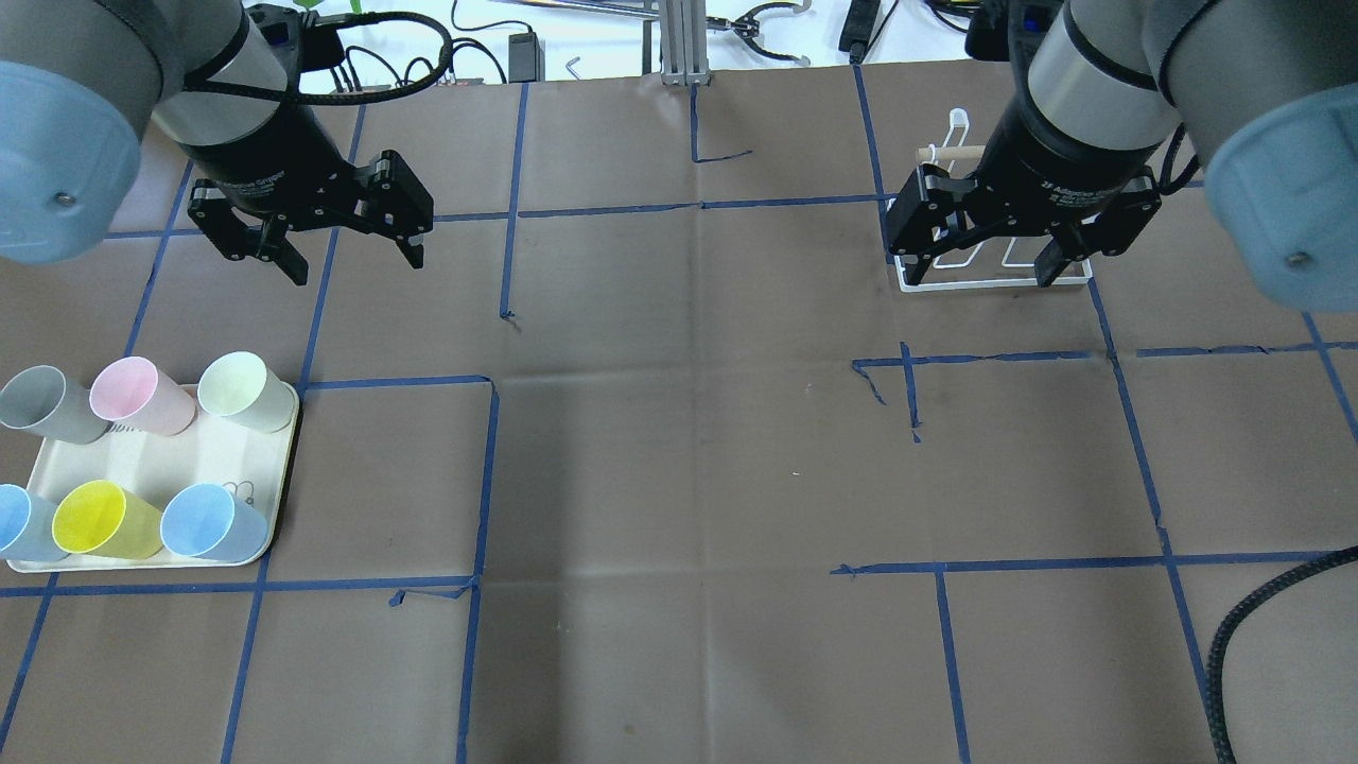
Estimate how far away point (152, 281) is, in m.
0.988
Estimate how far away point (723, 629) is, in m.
0.762
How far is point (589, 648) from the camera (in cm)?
76.2
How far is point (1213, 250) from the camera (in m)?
0.912
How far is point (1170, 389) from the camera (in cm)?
83.9
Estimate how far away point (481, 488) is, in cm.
83.6
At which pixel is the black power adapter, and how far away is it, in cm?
(526, 51), 121.6 cm
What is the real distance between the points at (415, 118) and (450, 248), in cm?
24.9
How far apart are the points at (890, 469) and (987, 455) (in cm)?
10.9
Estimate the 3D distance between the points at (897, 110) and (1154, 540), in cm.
63.1
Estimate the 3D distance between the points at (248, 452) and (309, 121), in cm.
56.4
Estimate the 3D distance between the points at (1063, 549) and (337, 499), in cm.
79.5
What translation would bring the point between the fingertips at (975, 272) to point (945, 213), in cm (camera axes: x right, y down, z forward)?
-4.1, -2.9, -5.6
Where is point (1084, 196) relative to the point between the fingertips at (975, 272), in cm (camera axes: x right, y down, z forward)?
0.0, -1.8, -14.2
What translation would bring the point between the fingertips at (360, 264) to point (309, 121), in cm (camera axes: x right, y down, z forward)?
2.8, -6.5, -13.5
